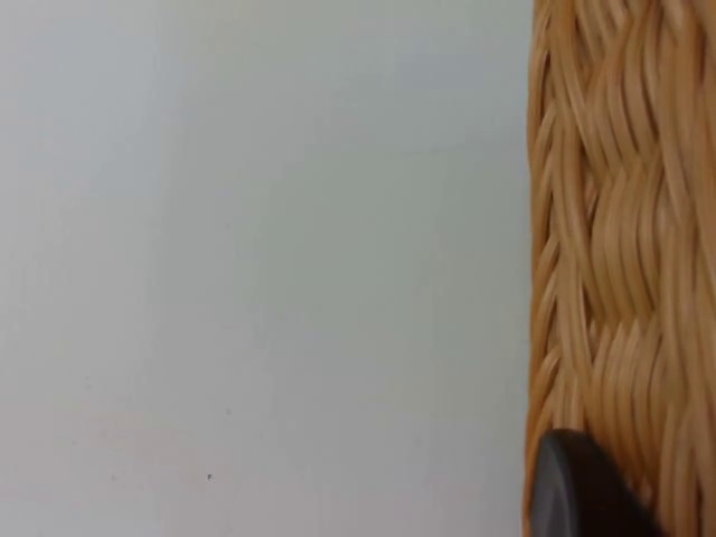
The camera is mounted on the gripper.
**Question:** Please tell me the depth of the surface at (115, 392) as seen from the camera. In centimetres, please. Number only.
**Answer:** 16

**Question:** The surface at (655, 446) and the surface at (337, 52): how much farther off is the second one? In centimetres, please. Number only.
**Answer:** 10

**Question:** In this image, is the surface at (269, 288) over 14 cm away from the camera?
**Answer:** yes

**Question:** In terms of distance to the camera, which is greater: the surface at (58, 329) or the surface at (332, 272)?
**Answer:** surface at (332, 272)

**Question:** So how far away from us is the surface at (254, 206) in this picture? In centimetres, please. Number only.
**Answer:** 18

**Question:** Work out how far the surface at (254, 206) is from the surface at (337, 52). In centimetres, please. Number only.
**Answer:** 5

